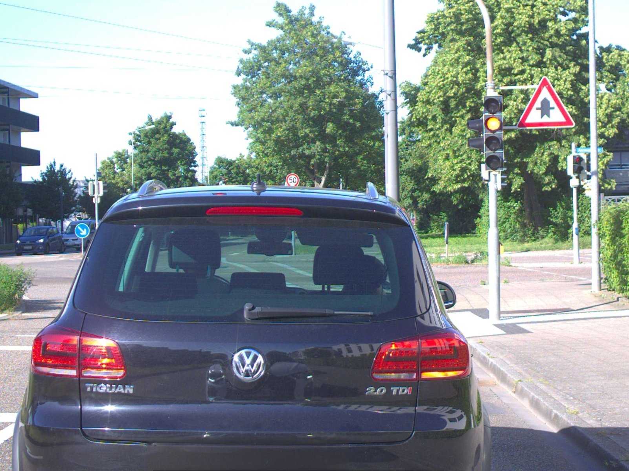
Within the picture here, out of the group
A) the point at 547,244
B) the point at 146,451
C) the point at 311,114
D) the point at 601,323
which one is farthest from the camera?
the point at 311,114

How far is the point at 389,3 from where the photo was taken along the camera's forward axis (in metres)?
52.1

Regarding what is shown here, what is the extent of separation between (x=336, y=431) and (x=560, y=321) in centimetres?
1471

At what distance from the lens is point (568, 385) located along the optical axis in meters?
11.7

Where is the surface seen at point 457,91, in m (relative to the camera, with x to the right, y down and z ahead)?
(5.15, -5.19, 48.56)

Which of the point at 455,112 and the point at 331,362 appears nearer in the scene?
the point at 331,362

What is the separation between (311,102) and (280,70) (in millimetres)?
3142

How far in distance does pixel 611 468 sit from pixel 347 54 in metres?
59.0

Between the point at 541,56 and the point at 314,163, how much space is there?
21635 millimetres

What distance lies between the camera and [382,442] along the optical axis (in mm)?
4679

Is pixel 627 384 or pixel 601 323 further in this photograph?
pixel 601 323

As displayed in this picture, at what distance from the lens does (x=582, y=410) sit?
33.4 feet

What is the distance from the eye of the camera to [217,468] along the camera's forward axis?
15.4ft

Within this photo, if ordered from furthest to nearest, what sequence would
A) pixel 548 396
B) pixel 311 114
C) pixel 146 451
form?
pixel 311 114 → pixel 548 396 → pixel 146 451

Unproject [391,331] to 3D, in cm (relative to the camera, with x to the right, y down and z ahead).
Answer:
(27, 34, 481)

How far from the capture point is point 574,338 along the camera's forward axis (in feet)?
52.7

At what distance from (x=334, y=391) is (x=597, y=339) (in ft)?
38.1

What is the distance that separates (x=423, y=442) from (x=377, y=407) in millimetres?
202

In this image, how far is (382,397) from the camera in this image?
183 inches

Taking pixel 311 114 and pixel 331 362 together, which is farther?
pixel 311 114

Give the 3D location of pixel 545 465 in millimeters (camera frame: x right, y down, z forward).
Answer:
(1488, 1474, 8649)

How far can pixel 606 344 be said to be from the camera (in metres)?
15.2

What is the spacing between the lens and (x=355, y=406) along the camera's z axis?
468 cm
